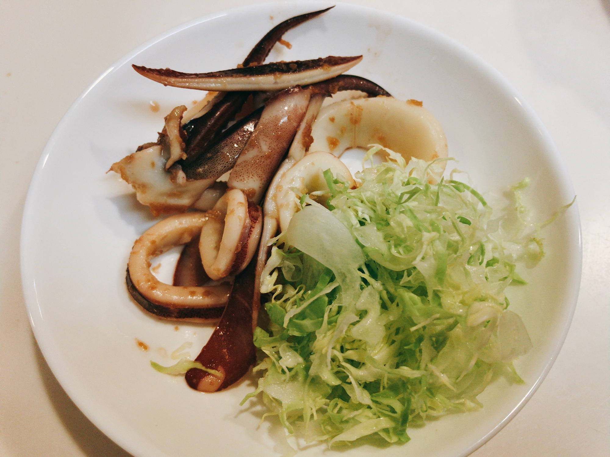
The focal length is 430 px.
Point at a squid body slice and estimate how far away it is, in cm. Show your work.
Pixel: (379, 127)
Opposite edges: (313, 123), (444, 133)
Apparent span = sqrt((444 - 313)**2 + (133 - 123)**2) = 131 px
Physical span ~ 5.5 cm
Distance from the camera = focal length * physical span / apparent span = 430 * 5.5 / 131 = 18.1 cm
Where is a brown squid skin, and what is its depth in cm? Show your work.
Pixel: (254, 75)
Opposite edges: (135, 70), (360, 59)
Apparent span = sqrt((360 - 135)**2 + (70 - 59)**2) = 225 px
Physical span ~ 8.6 cm
Distance from the camera = focal length * physical span / apparent span = 430 * 8.6 / 225 = 16.4 cm
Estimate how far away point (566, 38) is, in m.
0.223
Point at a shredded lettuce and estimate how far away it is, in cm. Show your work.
Pixel: (389, 304)
Opposite edges: (280, 419), (521, 182)
Apparent span = sqrt((521 - 280)**2 + (419 - 182)**2) = 338 px
Physical span ~ 10.5 cm
Distance from the camera = focal length * physical span / apparent span = 430 * 10.5 / 338 = 13.4 cm
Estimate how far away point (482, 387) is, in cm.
13.0
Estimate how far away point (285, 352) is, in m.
0.136
